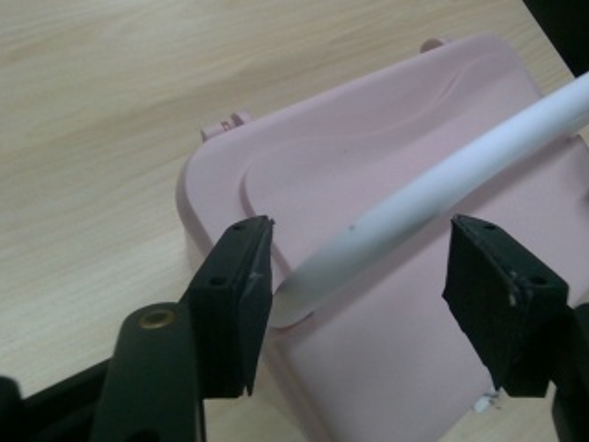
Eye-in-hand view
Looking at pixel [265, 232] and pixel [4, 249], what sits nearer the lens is pixel [265, 232].
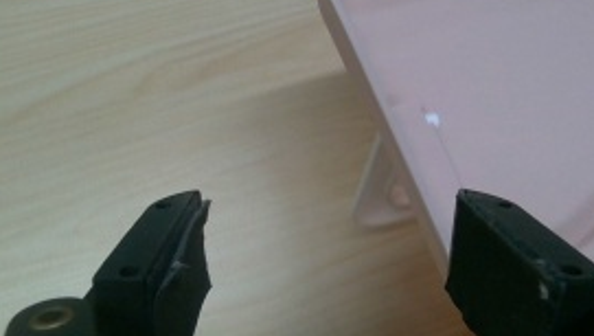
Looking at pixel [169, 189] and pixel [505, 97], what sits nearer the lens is pixel [505, 97].
